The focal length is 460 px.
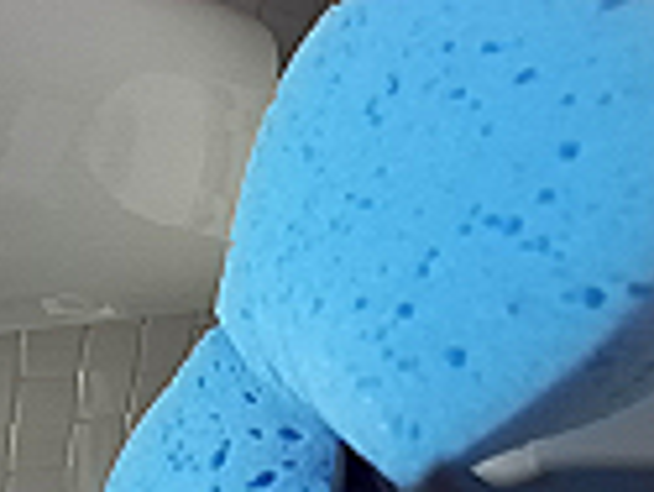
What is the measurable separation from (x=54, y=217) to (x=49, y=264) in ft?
0.12

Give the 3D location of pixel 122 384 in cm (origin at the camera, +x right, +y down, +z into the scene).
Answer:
(-31.8, 21.6, 69.1)

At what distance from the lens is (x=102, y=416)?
687 millimetres

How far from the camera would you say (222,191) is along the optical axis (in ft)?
1.26

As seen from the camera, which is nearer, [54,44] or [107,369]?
[54,44]

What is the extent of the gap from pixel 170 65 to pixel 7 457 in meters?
0.62

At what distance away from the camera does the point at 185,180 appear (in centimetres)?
37.1

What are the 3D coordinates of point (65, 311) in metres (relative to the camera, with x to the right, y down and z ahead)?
(-0.213, 0.053, 0.360)

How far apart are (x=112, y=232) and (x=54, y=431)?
46.9cm

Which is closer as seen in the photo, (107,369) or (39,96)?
(39,96)

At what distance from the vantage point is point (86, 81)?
12.98 inches

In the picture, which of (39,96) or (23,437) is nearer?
(39,96)

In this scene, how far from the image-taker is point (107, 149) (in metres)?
0.34

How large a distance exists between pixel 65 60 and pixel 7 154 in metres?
0.08

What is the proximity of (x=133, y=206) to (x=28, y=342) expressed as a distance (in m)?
0.37

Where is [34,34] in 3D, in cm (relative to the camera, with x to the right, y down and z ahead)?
(-20.5, -14.9, 30.8)

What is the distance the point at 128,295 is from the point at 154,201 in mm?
84

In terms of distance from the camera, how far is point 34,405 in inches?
24.45

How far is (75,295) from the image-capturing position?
359mm

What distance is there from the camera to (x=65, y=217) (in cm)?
34.3

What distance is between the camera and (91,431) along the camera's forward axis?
68.4 cm
